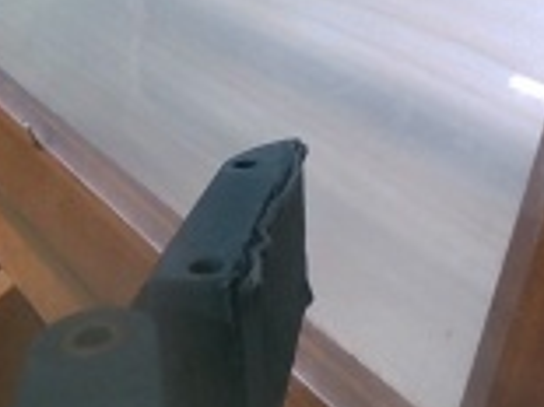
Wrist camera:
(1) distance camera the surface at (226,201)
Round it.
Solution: Approximately 9 centimeters
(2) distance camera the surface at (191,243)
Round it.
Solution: Approximately 8 centimeters
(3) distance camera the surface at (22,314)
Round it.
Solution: Approximately 18 centimeters
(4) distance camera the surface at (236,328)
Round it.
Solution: Approximately 8 centimeters
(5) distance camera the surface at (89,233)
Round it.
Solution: Approximately 17 centimeters
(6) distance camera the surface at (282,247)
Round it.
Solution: Approximately 9 centimeters
